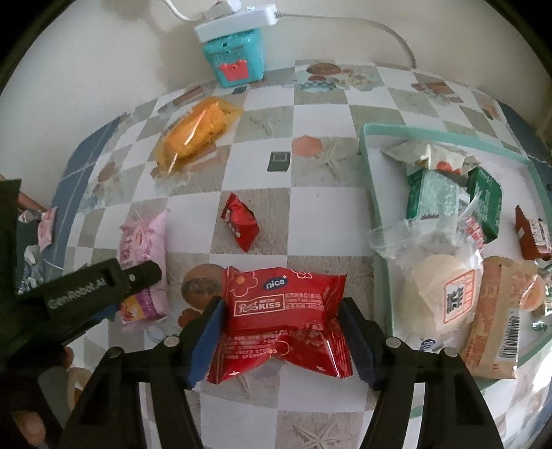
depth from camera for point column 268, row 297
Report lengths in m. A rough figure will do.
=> 0.11 m.
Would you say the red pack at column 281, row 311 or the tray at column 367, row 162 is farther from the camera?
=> The tray.
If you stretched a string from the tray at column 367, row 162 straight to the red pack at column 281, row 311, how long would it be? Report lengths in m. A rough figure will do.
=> 0.13 m.
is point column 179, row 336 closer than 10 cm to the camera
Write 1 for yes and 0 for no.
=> 1
